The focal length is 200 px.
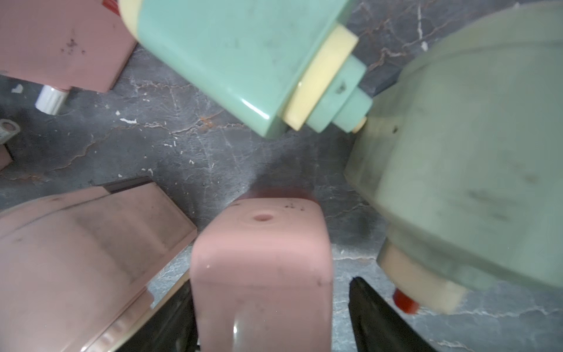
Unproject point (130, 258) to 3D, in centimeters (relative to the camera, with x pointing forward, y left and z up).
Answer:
(9.8, 7.2, -3.8)

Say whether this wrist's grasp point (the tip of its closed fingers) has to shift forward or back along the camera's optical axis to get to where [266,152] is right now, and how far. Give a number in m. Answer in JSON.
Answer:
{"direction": "forward", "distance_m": 0.044}

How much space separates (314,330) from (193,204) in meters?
0.12

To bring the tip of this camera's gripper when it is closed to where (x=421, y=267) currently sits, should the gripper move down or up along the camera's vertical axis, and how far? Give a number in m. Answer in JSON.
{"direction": "up", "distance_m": 0.022}

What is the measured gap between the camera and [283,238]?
6.8 centimetres

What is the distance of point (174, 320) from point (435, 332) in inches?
7.04

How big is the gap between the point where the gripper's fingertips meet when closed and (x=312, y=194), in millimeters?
64

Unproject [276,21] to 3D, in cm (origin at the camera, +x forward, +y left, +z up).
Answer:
(5.4, 0.0, 4.0)

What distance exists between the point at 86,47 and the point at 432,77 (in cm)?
17.1

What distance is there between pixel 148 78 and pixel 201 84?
11.1 cm

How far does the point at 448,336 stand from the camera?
14.2 centimetres

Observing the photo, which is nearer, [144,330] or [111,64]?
[144,330]

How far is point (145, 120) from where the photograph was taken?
147 millimetres

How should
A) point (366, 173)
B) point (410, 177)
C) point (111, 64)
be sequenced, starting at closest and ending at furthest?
point (410, 177) → point (366, 173) → point (111, 64)

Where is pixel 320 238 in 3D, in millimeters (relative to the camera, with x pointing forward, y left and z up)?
(70, -16, -21)

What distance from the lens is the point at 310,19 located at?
53mm

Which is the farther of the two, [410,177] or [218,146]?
[218,146]

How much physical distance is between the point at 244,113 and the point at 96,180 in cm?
16.9

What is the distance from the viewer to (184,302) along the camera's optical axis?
77 millimetres

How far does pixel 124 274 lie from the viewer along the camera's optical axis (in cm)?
9.1

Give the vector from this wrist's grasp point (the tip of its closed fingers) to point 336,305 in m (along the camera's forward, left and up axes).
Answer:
(0.054, -0.046, -0.042)

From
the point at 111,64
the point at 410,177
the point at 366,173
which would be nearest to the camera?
the point at 410,177

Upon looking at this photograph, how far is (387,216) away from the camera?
0.07m

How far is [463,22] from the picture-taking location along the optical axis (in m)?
0.11

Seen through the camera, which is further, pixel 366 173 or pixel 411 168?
pixel 366 173

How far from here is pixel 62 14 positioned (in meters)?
0.10

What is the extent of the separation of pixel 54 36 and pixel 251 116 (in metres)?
0.12
